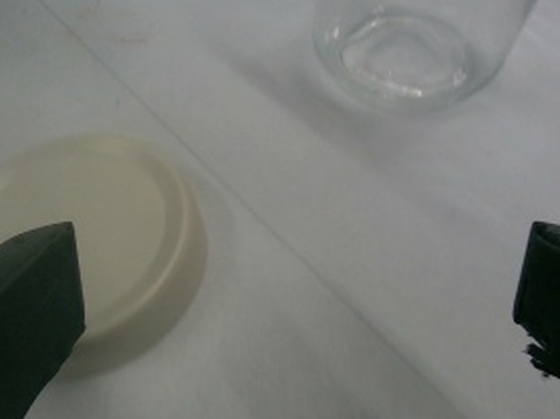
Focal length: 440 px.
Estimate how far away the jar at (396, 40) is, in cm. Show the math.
Physical size ≈ 10.0 cm
Edge pixels: (313, 40), (516, 40)
Size in pixels = 516 - 313 = 203 px
Depth = focal length * physical size / size in pixels = 440 * 10.0 / 203 = 21.7 cm
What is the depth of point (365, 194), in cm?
16.6
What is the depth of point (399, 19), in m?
0.227
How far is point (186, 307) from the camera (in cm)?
14.3
